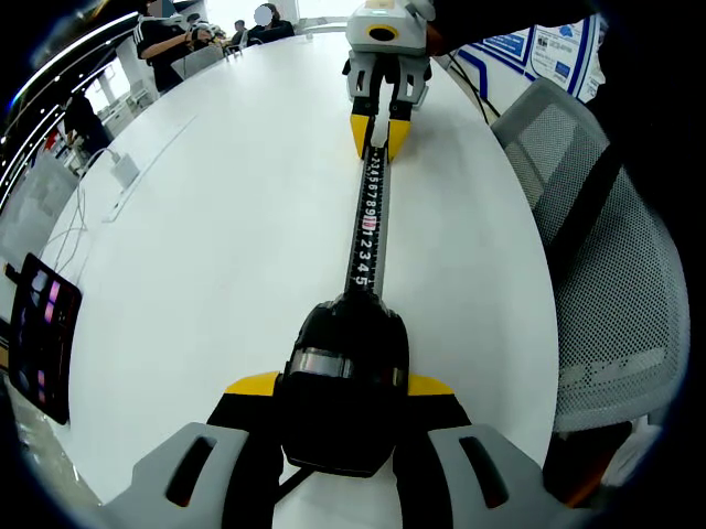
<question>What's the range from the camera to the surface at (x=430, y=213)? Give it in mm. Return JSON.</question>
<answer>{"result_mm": 206}</answer>
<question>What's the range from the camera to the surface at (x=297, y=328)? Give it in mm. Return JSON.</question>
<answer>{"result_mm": 163}</answer>
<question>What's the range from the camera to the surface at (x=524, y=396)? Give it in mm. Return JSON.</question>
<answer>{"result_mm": 130}</answer>
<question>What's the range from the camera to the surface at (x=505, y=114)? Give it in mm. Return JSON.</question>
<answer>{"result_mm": 252}</answer>
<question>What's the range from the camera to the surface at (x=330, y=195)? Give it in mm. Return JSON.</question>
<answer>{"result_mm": 216}</answer>
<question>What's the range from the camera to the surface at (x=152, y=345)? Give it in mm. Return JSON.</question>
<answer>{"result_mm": 150}</answer>
